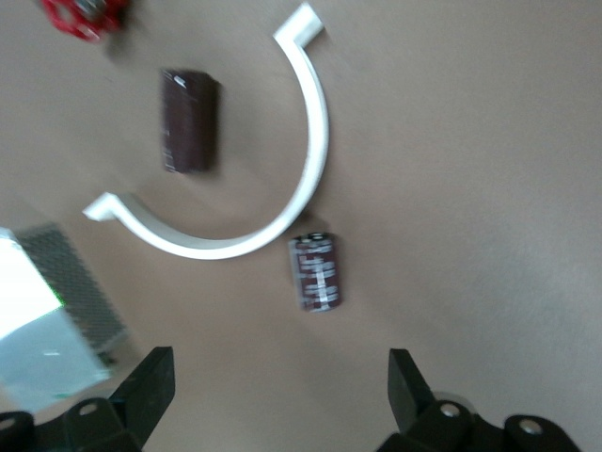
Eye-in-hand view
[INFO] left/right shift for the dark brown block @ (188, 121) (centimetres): left: 6.0
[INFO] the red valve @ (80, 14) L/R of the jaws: left
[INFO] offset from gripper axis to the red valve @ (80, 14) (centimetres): left: 11.8, up: 18.1
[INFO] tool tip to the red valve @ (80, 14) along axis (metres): 0.059
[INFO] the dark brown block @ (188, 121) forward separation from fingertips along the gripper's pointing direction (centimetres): 6.9
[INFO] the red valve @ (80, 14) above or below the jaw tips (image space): above
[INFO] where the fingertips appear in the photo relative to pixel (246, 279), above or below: below
